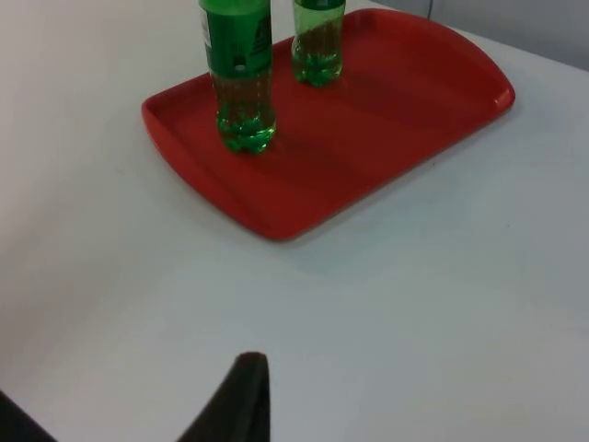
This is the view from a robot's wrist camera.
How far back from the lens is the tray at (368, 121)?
0.62 m.
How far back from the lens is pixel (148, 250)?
0.51 m.
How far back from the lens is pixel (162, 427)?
0.40 m.
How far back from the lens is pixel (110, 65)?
0.70 m.
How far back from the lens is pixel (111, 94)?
0.66 m.
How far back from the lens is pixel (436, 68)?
0.68 m.
